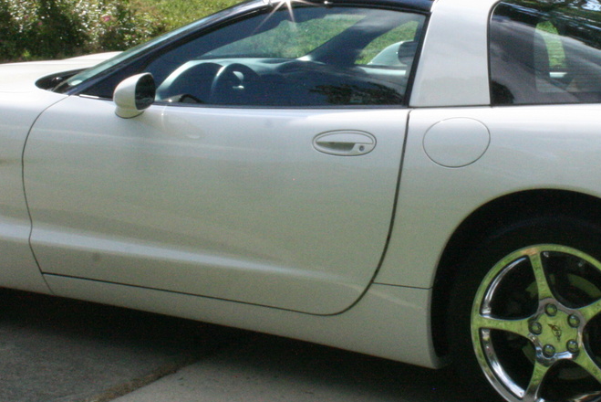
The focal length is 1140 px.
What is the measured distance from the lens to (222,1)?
10.6 m

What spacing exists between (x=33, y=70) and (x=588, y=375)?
269cm

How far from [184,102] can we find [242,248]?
1.84ft

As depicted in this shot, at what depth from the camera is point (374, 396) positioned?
3.76 meters

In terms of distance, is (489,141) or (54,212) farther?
(54,212)

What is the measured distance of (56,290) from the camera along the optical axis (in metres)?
4.19

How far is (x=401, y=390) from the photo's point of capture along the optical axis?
3809 millimetres

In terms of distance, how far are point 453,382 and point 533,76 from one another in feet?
3.53

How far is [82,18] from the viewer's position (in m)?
9.06

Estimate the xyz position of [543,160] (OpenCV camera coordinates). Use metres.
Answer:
(0.69, -0.11, 3.21)

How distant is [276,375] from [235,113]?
0.90 meters

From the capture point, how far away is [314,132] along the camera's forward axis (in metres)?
3.61

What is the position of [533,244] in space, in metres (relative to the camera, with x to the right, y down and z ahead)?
(0.66, 0.12, 3.23)

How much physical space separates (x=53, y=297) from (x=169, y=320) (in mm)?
513

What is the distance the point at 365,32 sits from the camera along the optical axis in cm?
383

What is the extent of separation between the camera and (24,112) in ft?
13.7

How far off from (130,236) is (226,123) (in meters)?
0.52

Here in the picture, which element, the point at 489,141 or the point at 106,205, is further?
the point at 106,205

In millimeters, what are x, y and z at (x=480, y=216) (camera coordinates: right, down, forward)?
(533, 47, 3374)

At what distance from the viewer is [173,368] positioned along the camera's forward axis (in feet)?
13.1
